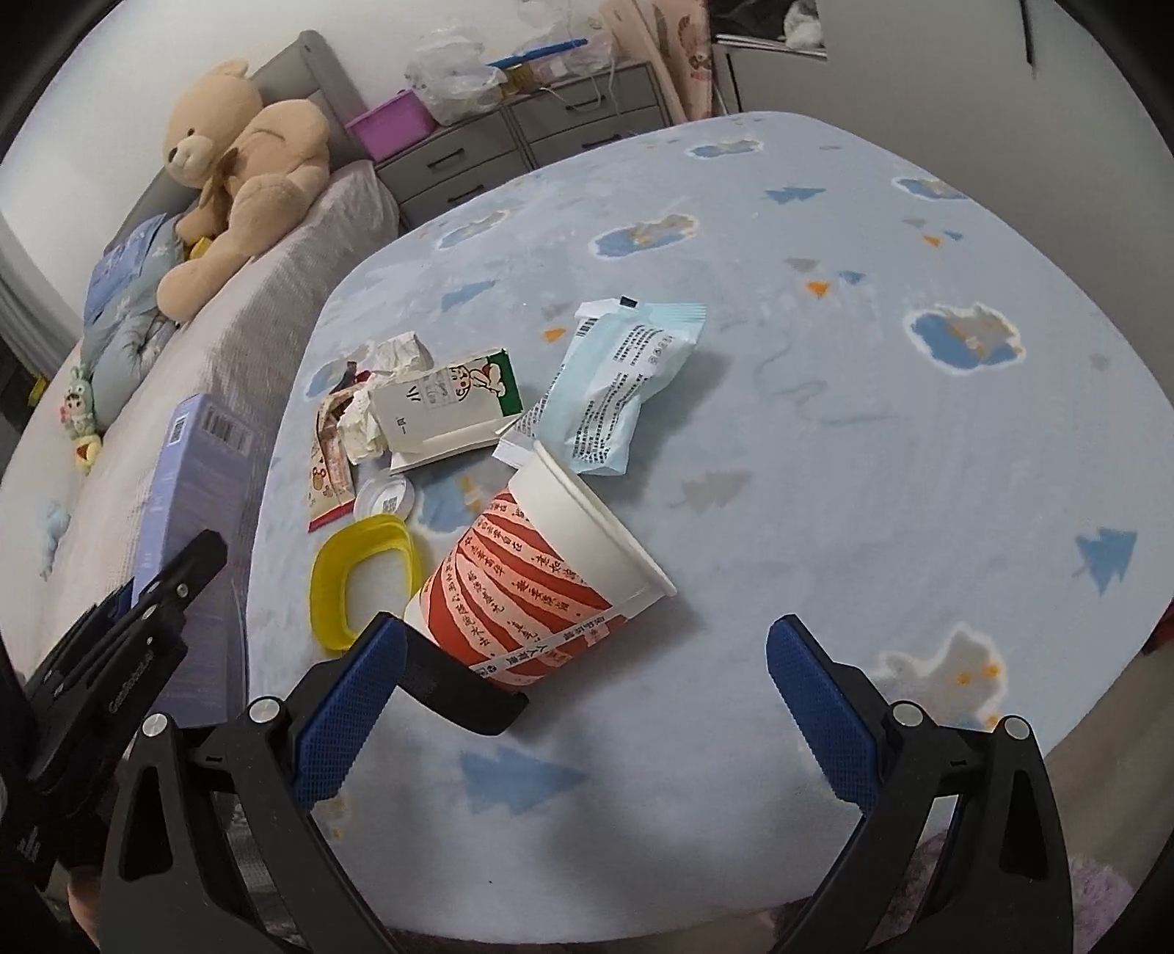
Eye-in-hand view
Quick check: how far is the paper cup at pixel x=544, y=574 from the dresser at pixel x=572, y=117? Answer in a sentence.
The paper cup at pixel x=544, y=574 and the dresser at pixel x=572, y=117 are 58.9 in apart.
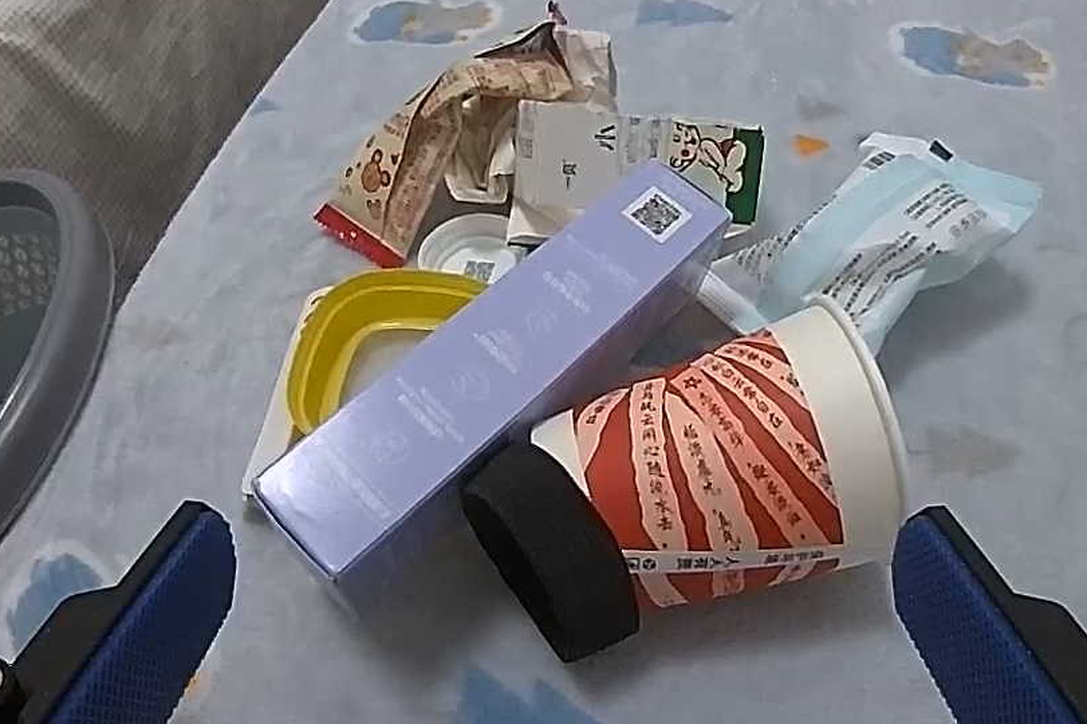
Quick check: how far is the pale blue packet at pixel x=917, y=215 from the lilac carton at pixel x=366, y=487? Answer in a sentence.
The pale blue packet at pixel x=917, y=215 and the lilac carton at pixel x=366, y=487 are 7.1 in apart.
